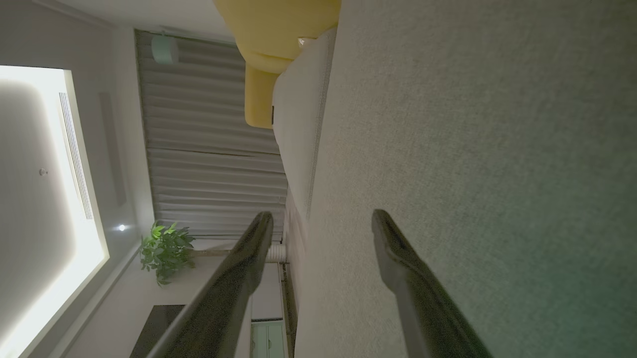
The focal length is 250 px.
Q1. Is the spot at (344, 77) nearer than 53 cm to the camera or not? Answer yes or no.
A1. yes

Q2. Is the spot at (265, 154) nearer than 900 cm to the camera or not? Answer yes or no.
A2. yes

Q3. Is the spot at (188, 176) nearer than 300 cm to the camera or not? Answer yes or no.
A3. no

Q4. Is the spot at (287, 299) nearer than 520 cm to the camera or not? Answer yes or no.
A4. yes

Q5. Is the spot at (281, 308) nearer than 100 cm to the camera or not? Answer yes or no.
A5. no

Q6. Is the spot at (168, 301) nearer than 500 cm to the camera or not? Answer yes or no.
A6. yes

